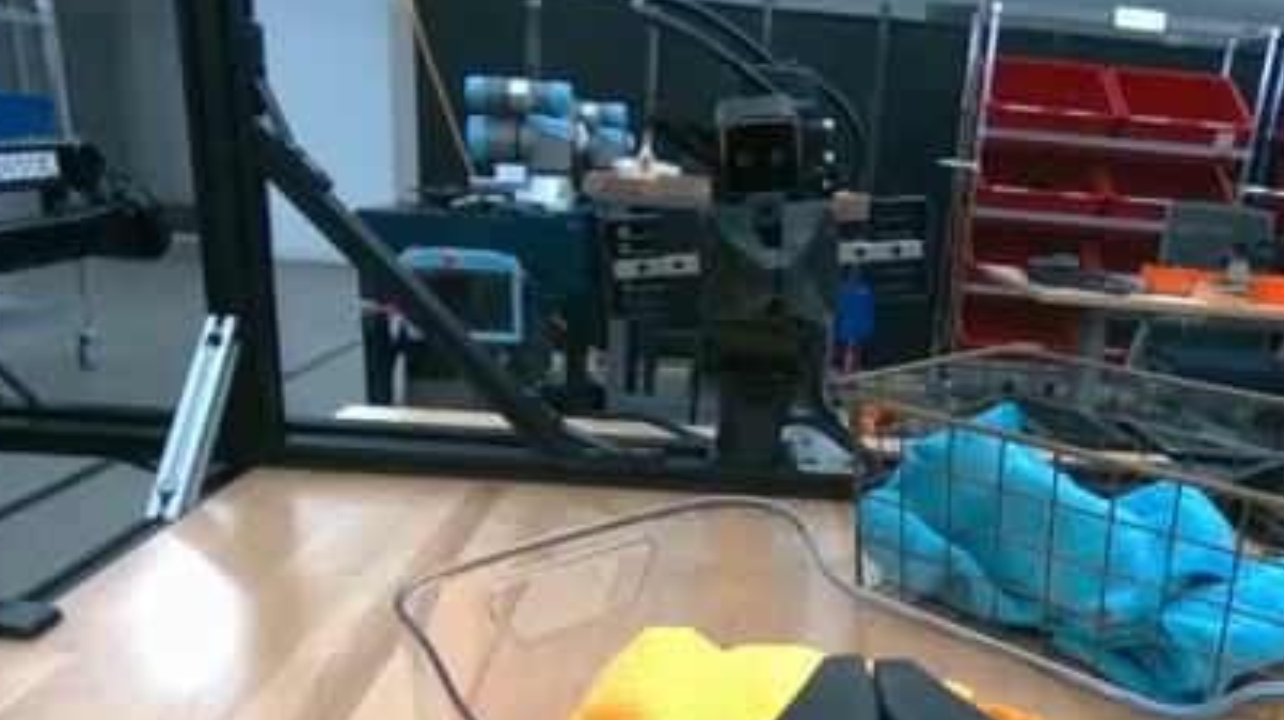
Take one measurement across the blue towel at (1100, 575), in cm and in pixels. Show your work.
Real size ≈ 9.3 cm
Opposite edges: (1067, 651), (1138, 490)
Size in pixels = √((1138 − 1067)² + (651 − 490)²) = 176 px
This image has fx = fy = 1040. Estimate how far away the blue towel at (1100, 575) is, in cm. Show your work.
Distance from the camera = focal length × real size / size in pixels = 1040 × 9.3 / 176 = 55.0 cm
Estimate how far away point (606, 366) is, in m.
2.79
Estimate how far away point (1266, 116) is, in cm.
378.6
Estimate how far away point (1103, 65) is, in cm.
369.8
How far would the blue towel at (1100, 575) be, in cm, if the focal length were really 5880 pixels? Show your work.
Distance from the camera = focal length × real size / size in pixels = 5880 × 9.3 / 176 = 310.7 cm
